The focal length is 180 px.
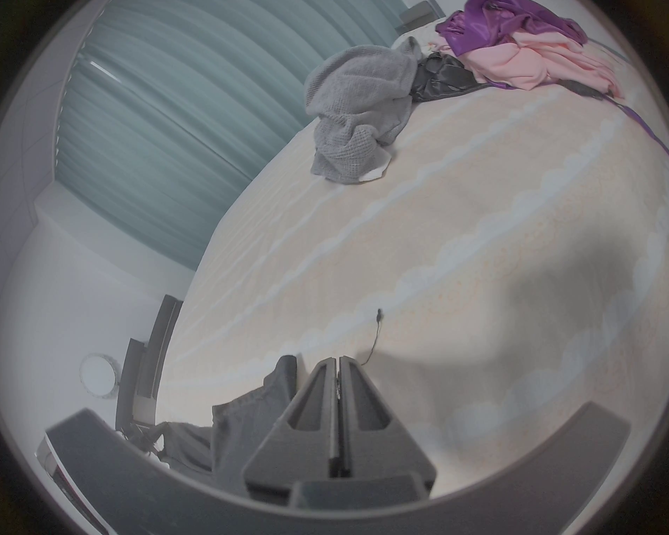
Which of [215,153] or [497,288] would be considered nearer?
[497,288]

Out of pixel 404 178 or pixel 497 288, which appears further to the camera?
pixel 404 178

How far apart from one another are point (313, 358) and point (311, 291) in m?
0.056

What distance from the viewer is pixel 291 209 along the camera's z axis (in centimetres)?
27.5

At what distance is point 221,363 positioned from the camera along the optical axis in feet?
0.690

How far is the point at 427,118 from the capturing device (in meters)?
0.166

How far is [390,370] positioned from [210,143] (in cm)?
167.8

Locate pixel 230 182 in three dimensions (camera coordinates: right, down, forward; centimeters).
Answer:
(-87.2, -70.9, 130.6)

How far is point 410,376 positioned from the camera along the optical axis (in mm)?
78

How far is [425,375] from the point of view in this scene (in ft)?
0.242

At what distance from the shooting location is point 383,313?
104 millimetres

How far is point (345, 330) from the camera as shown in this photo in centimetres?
11.5

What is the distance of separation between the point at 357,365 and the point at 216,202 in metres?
1.850

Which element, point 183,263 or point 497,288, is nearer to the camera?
point 497,288

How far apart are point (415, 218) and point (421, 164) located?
64 millimetres

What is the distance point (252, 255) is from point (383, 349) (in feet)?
0.905

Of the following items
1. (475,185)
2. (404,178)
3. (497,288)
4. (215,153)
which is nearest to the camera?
(497,288)

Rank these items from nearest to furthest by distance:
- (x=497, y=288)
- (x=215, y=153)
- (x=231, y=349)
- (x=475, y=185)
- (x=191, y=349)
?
(x=497, y=288)
(x=475, y=185)
(x=231, y=349)
(x=191, y=349)
(x=215, y=153)

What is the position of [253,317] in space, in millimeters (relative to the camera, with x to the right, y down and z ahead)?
(-96, 59, 202)

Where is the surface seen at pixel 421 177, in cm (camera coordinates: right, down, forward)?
(7.1, -7.4, 13.2)

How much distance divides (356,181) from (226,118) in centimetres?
143.7

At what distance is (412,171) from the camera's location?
0.142 meters

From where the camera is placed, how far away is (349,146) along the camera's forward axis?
150 millimetres
